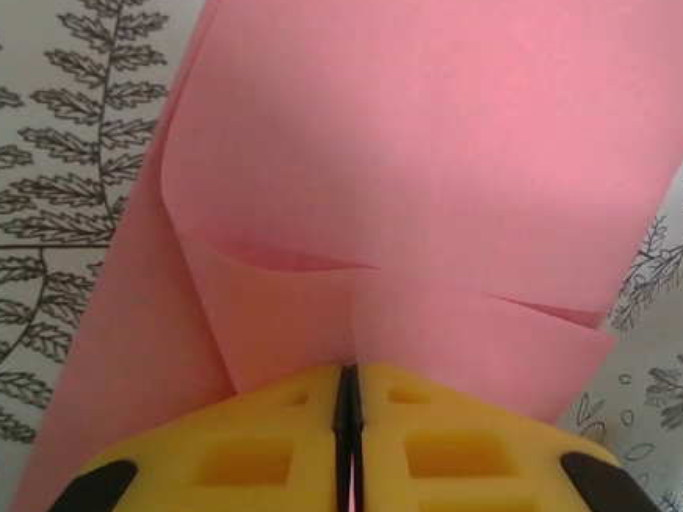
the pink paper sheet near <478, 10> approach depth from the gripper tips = 19 millimeters
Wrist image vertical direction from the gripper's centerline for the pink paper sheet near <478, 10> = up
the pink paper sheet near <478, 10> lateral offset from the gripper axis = right 19 millimeters
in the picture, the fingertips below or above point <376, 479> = above
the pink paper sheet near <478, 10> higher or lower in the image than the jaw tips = higher
